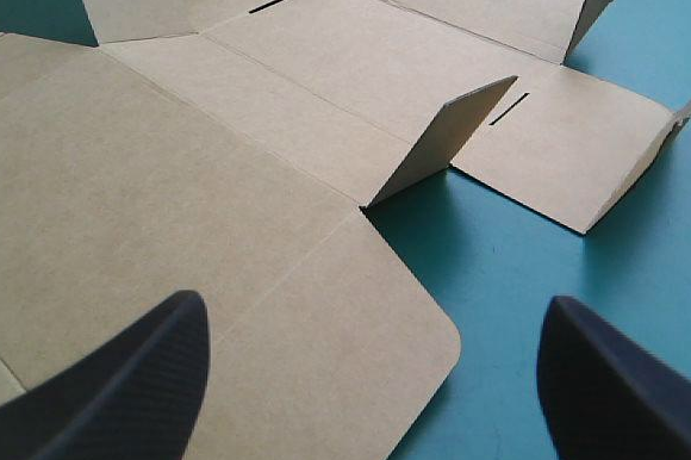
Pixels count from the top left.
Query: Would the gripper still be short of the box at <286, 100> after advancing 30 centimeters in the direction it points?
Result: yes
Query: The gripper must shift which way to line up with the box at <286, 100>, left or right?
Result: left
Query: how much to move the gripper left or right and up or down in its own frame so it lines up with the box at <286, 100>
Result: left by 6.7 centimeters; down by 3.4 centimeters
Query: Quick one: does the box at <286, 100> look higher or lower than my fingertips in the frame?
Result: higher
